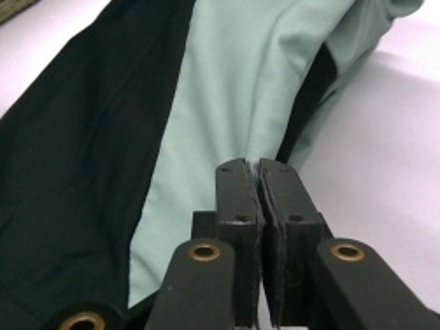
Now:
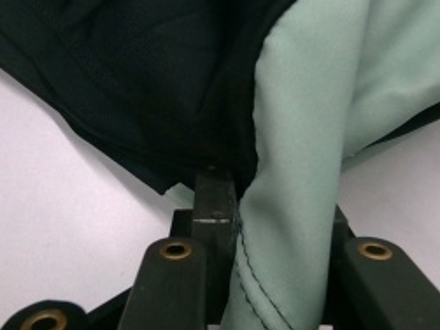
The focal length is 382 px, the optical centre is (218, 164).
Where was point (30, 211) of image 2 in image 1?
out of view
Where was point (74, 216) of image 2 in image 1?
out of view
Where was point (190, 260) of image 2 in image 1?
on the gripper
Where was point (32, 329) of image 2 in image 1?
on the gripper
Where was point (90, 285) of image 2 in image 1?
out of view
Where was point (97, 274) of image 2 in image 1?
out of view
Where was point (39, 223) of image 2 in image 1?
out of view
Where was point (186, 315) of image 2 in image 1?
on the gripper
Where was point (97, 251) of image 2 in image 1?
out of view
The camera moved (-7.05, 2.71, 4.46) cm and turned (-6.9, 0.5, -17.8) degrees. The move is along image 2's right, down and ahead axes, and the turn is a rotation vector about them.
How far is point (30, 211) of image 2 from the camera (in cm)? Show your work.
In image 1: out of view, so can't triangulate
Estimated depth ~ 11.2 cm
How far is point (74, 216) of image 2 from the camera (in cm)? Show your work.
In image 1: out of view, so can't triangulate
Estimated depth ~ 11.2 cm
